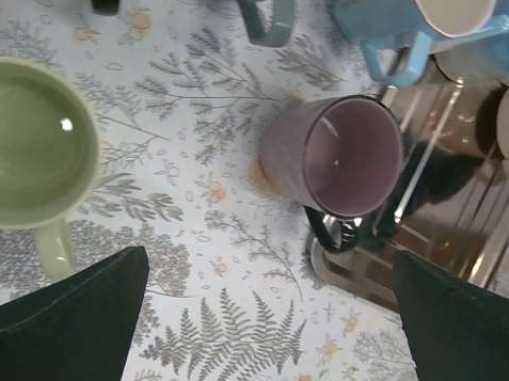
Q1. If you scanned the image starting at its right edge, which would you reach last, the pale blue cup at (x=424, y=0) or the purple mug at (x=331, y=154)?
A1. the purple mug

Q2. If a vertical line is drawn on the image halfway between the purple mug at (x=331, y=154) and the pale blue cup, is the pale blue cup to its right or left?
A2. right

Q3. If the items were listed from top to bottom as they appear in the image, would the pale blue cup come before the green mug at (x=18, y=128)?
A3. yes

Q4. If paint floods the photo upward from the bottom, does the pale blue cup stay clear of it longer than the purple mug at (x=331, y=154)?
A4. yes

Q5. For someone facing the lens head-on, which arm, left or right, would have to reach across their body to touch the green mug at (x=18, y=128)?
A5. left

